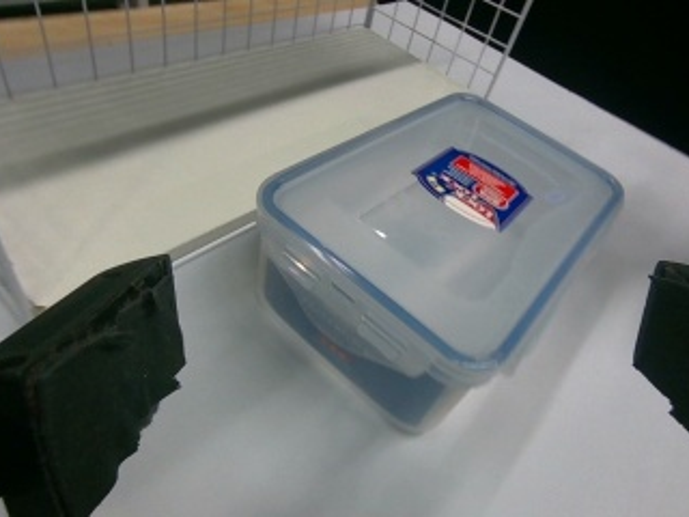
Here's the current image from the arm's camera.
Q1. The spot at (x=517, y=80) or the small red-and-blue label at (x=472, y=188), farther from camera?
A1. spot at (x=517, y=80)

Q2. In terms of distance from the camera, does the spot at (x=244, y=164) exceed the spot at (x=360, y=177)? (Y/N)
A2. Y

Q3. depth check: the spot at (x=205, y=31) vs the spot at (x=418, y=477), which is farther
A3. spot at (x=205, y=31)

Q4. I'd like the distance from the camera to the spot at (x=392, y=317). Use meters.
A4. 0.167

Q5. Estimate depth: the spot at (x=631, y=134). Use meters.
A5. 0.486

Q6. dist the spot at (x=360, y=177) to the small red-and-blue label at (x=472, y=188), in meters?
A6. 0.057

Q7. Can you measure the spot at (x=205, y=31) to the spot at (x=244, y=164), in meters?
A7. 0.191

